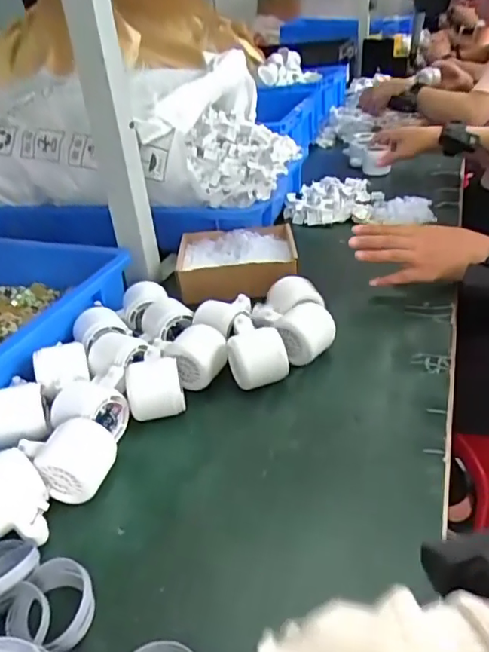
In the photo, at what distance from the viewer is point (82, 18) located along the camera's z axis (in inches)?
25.06

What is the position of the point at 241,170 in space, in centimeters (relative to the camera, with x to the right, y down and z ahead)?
(-0.5, -24.9, 87.2)

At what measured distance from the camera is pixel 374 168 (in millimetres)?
1169

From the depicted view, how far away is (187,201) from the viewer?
849mm

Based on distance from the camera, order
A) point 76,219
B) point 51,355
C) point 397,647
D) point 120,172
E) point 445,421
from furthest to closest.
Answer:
point 76,219 → point 120,172 → point 51,355 → point 445,421 → point 397,647

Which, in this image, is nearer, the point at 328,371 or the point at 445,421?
the point at 445,421

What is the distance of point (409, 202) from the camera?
39.21 inches

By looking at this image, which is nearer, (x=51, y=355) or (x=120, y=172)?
(x=51, y=355)

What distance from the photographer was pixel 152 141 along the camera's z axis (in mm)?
815

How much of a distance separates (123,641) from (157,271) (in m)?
0.54

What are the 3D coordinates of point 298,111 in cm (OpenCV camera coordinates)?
(12.8, -50.2, 127.9)

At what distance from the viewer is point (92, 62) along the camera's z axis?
2.169 ft

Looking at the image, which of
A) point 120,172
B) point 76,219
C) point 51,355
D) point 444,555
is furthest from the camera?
point 76,219

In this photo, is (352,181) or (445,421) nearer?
(445,421)

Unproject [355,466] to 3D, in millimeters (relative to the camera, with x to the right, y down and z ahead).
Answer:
(98, 124, 478)

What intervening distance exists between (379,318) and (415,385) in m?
0.16

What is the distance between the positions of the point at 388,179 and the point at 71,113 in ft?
2.08

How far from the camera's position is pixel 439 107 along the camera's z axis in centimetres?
142.6

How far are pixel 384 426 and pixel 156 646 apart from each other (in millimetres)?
270

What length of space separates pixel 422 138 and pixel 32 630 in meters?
1.10

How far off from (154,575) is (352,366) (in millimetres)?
300

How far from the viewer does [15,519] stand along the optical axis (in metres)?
0.43

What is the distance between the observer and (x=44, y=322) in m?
0.62
